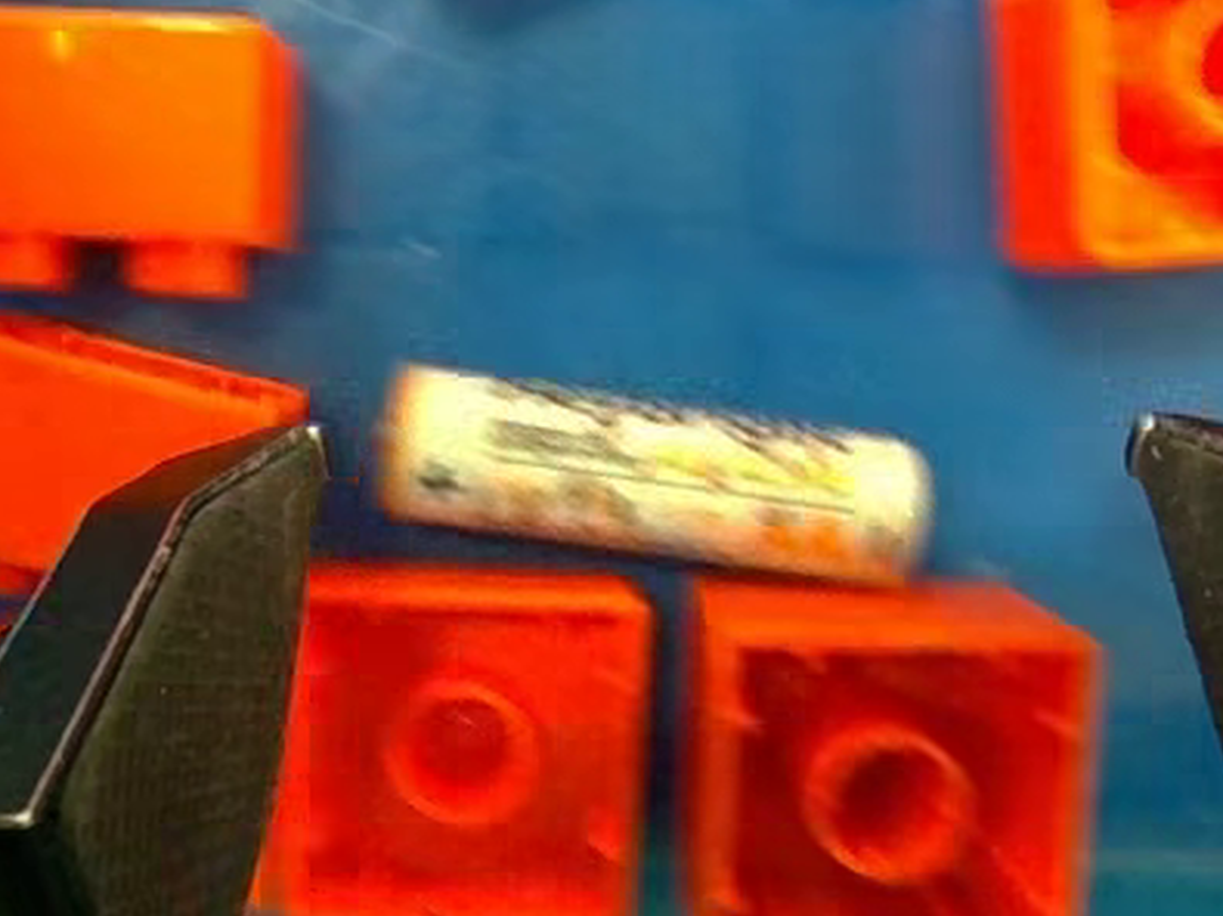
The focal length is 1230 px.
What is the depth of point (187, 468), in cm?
9.0
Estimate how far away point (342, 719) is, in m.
0.114
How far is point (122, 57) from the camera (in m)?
0.111
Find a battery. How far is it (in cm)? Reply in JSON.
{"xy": [552, 462], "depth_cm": 12.2}
